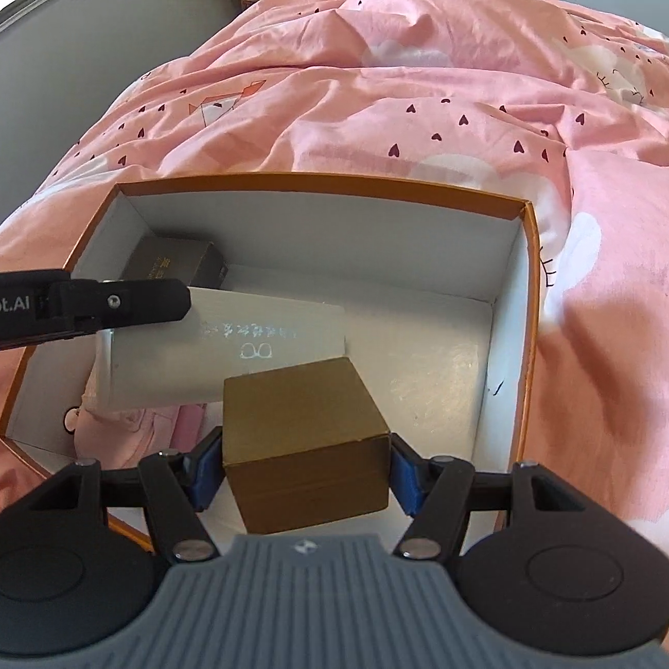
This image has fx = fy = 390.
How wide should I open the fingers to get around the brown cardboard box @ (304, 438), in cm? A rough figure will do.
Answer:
5 cm.
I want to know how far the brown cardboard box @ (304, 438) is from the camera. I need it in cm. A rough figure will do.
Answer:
12 cm.
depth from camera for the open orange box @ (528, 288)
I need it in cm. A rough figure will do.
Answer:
17 cm.
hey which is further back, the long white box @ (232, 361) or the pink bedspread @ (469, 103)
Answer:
The pink bedspread.
